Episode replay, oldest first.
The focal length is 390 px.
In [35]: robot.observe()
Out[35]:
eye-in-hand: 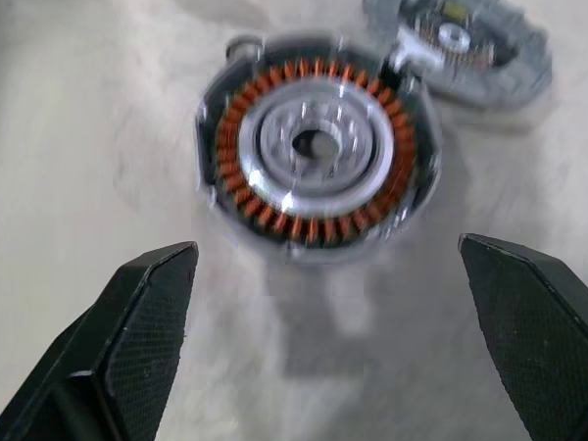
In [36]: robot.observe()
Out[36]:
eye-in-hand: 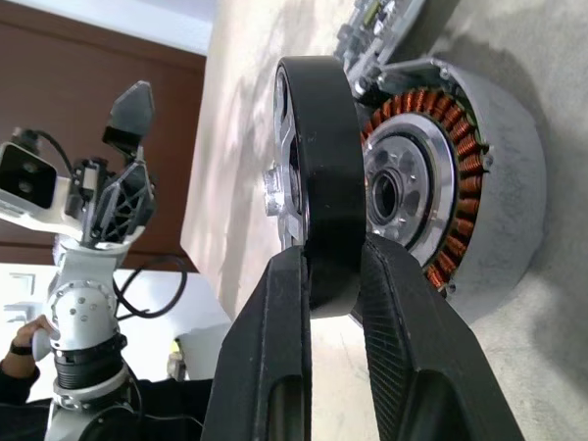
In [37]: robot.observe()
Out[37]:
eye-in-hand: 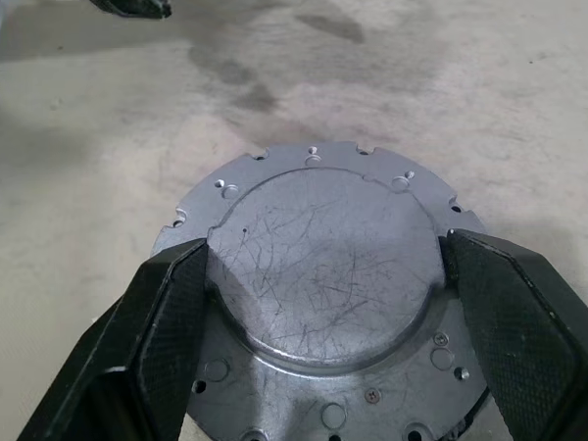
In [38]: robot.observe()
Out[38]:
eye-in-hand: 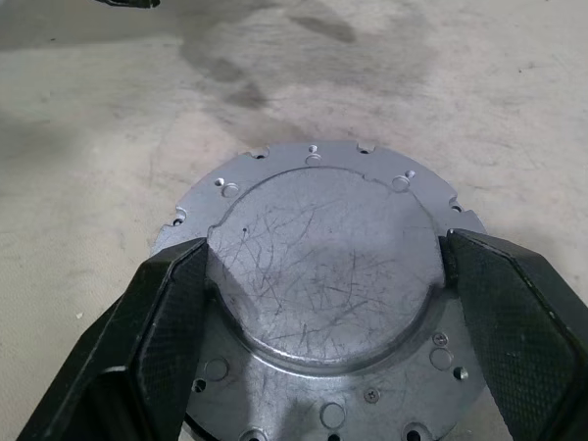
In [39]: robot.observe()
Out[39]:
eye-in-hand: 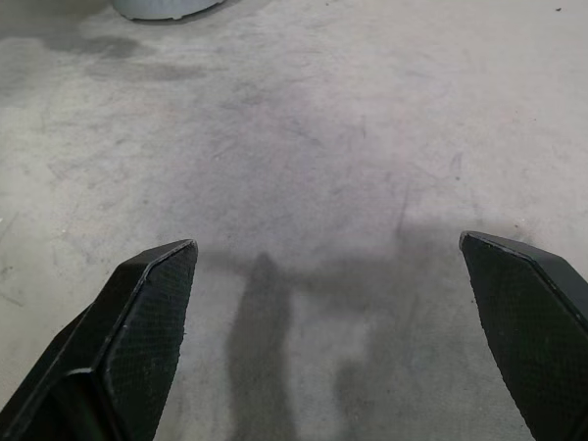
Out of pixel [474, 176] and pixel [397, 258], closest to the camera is pixel [397, 258].
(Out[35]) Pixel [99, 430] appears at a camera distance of 5.9 centimeters.
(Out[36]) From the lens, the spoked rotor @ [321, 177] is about 8.9 centimeters away.
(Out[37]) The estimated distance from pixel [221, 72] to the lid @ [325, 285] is 17.7 centimeters.
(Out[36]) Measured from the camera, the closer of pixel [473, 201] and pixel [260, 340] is pixel [260, 340].
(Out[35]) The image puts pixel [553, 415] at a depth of 6.6 centimeters.
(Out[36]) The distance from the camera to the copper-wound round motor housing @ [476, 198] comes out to 10.7 centimeters.
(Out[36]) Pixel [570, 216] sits 10.7 centimeters from the camera.
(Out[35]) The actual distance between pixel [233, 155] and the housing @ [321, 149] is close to 3.6 centimeters.
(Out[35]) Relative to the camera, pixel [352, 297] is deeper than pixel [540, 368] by 8.8 centimeters.
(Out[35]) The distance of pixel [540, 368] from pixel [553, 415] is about 0.7 centimeters.
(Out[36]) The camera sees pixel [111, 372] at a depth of 36.2 centimeters.
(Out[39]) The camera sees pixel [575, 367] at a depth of 6.1 centimeters.
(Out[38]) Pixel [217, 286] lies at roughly 9.5 centimeters from the camera.
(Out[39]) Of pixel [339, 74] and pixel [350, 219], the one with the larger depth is pixel [339, 74].
